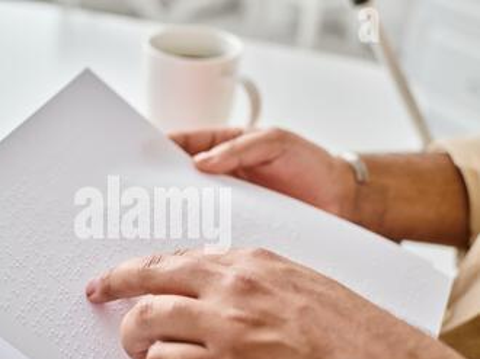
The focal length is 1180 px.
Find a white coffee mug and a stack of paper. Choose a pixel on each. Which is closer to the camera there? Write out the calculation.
White coffee mug: pixel (195, 79), depth ≈ 92.0 cm
Stack of paper: pixel (47, 259), depth ≈ 72.1 cm
Comparison: 72.1 < 92.0
Answer: stack of paper
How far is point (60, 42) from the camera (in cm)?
113.3
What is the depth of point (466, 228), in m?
0.92
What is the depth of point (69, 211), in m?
0.76
